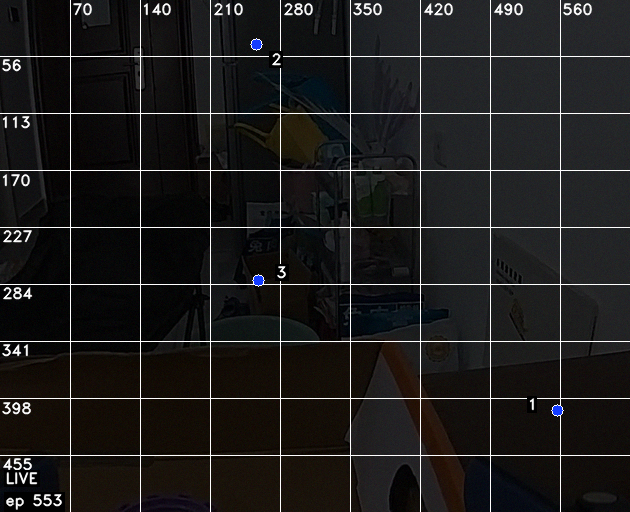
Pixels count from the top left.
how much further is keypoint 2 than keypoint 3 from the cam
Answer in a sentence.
Seen from the camera, keypoint 2 lies further off than keypoint 3 by about 0.58 m.
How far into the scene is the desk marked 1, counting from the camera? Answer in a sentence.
Looking through the camera, the desk marked 1 is about 0.38 m away.
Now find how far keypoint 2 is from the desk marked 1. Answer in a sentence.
The vector from the desk marked 1 to keypoint 2 has a length of 2.59 m.
